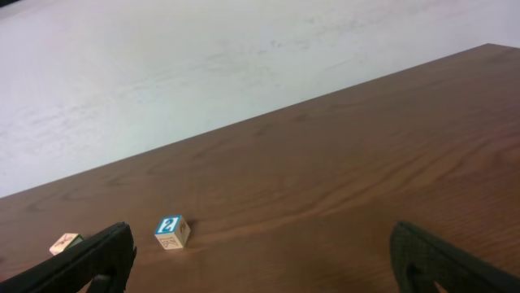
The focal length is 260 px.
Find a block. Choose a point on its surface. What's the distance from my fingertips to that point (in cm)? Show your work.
Where the fingertips would meet: pixel (256, 242), depth ≈ 9.5 cm
Block: pixel (172, 231), depth ≈ 32.7 cm
Forward = object depth - fingertip depth = 32.7 - 9.5 = 23.2 cm
Right of the fingertips ≈ -10.5 cm
Down from the fingertips ≈ 7.2 cm
Total distance = √(forward² + right² + down²) = √(23.2² + (-10.5)² + 7.2²) = 26.5 cm
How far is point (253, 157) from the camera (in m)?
0.476
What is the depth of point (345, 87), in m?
0.626
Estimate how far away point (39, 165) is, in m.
0.682
